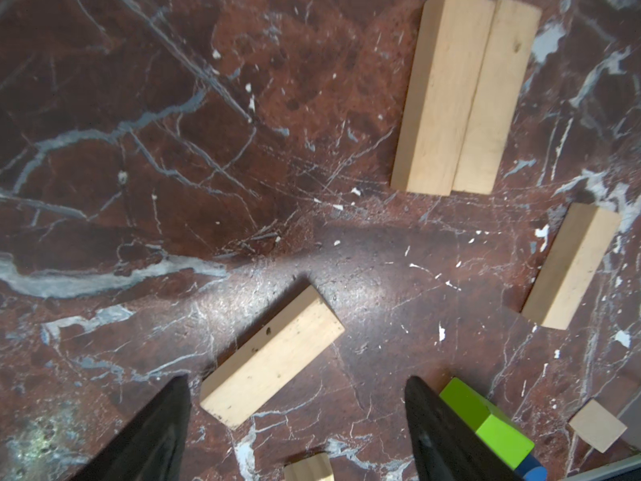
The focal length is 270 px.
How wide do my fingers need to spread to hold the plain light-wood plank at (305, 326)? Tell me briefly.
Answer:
Edge to edge, the plain light-wood plank at (305, 326) spans 28 mm.
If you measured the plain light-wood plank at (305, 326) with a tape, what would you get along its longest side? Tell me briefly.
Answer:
Measured end to end, the plain light-wood plank at (305, 326) is approximately 76 mm.
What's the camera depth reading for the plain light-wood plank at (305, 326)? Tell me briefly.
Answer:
The range from the camera to the plain light-wood plank at (305, 326) is 133 mm.
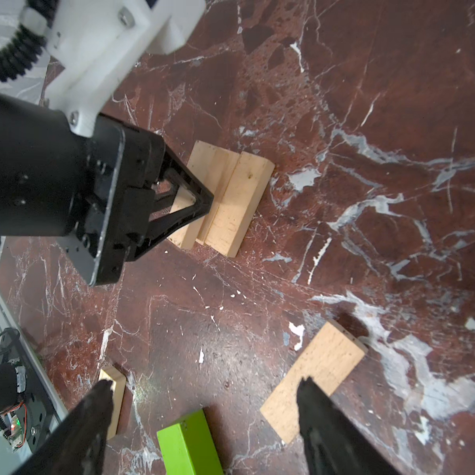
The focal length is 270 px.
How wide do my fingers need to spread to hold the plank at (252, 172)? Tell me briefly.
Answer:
Edge to edge, the plank at (252, 172) spans 28 mm.
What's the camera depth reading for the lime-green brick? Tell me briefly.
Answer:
The range from the camera to the lime-green brick is 197 mm.
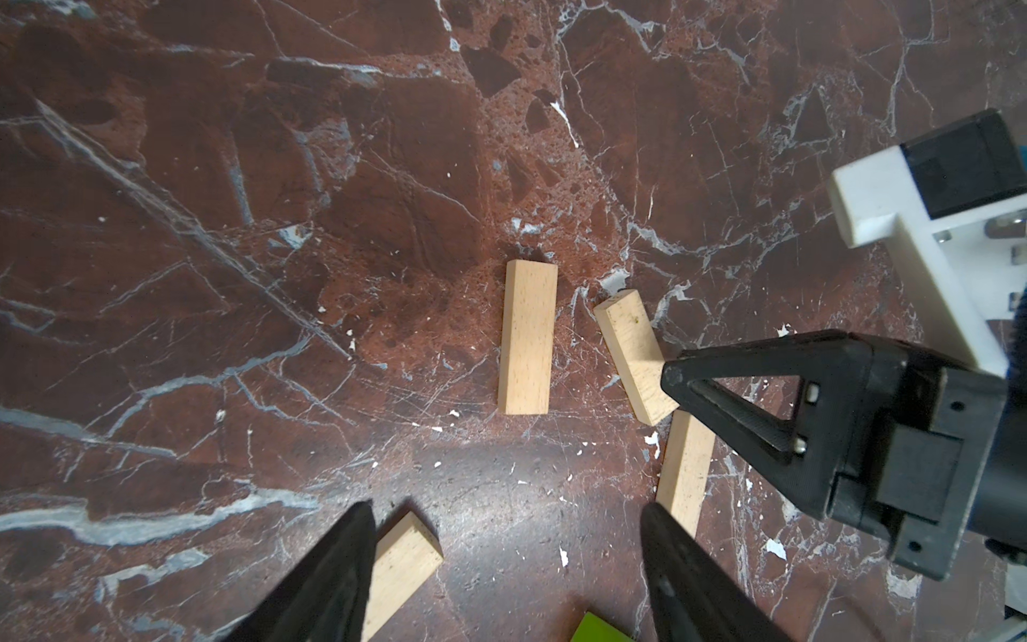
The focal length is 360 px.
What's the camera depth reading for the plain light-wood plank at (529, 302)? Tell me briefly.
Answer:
The range from the camera to the plain light-wood plank at (529, 302) is 188 mm.
